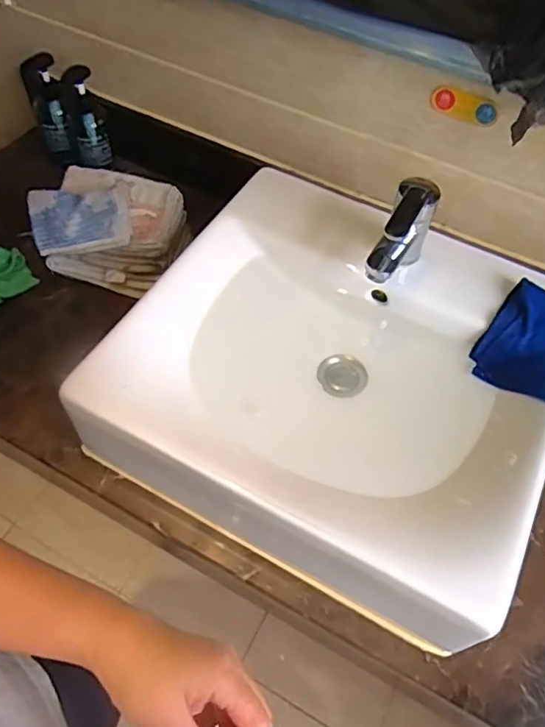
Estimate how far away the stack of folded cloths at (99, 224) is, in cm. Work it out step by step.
Opposite edges: (31, 231), (190, 231)
Real size ≈ 22.3 cm
Size in the image = 190 − 31 = 159 px
Focal length ≈ 560 px
Depth = focal length × real size / size in the image = 560 × 22.3 / 159 = 78.5 cm
